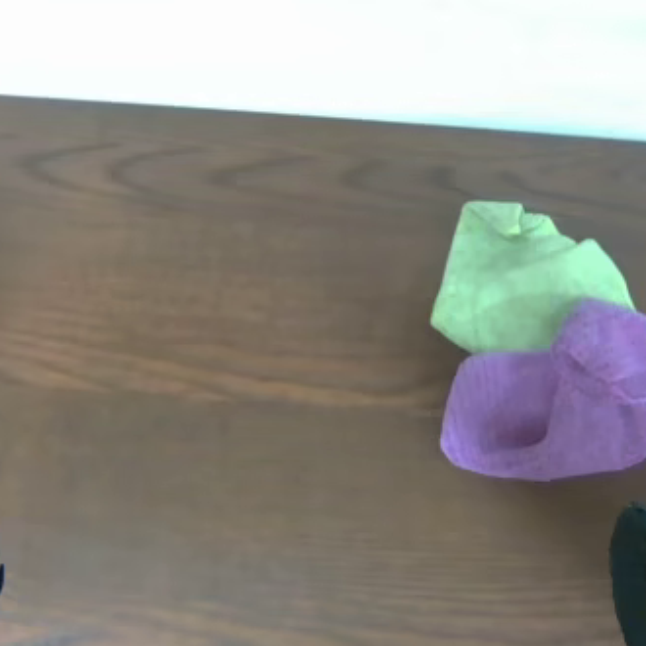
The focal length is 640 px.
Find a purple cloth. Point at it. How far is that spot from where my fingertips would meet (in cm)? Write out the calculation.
Where the fingertips would meet: at (292, 551), depth ≈ 9.5 cm
Purple cloth: at (562, 412), depth ≈ 47.7 cm
Ahead = object depth - fingertip depth = 47.7 - 9.5 = 38.2 cm
Right of the fingertips ≈ 20.3 cm
Down from the fingertips ≈ 3.6 cm
Total distance = √(ahead² + right² + down²) = √(38.2² + 20.3² + 3.6²) = 43.4 cm
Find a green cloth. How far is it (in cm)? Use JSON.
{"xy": [519, 275], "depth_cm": 55.3}
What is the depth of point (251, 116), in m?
0.70
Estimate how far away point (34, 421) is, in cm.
50.5
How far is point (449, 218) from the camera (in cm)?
62.9
